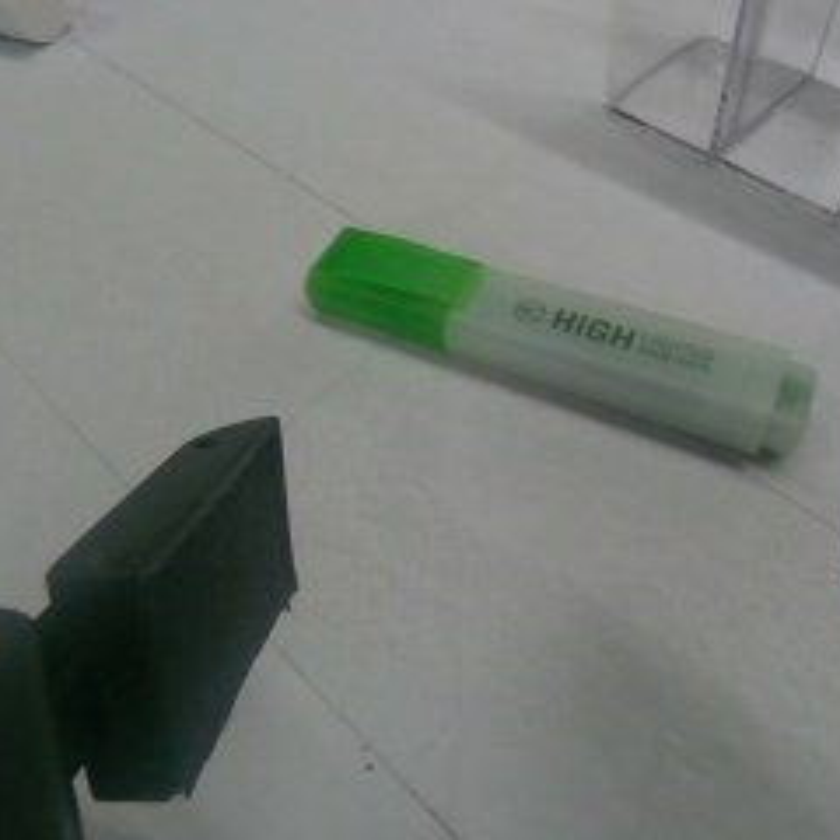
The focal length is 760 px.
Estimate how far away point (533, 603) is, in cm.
15.1
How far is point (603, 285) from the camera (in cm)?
20.0
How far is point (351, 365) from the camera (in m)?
0.187
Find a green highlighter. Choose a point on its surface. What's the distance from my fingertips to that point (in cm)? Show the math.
Where the fingertips would meet: pixel (562, 463), depth: about 11.2 cm
Green highlighter: pixel (558, 337), depth: about 17.3 cm
Ahead = object depth - fingertip depth = 17.3 - 11.2 = 6.1 cm
Right of the fingertips: about 0.4 cm
Down from the fingertips: about -2.5 cm
Distance = sqrt(ahead^2 + right^2 + down^2) = sqrt(6.1^2 + 0.4^2 + (-2.5)^2) = 6.6 cm
